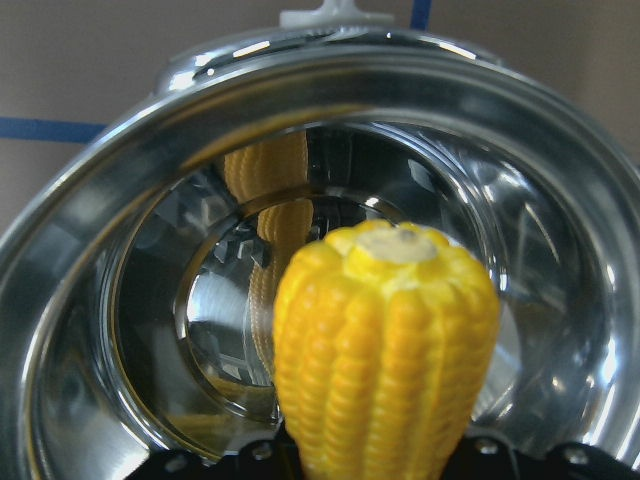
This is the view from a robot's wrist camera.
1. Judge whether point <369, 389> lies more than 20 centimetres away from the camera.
No.
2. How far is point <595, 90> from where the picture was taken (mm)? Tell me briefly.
The distance from the camera to point <595, 90> is 277 millimetres.
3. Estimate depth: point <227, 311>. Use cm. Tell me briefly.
The estimated depth of point <227, 311> from the camera is 22.8 centimetres.
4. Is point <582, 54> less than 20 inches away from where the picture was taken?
Yes.
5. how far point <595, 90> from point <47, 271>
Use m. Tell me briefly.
A string stretched from point <595, 90> to point <47, 271> would measure 0.299 metres.
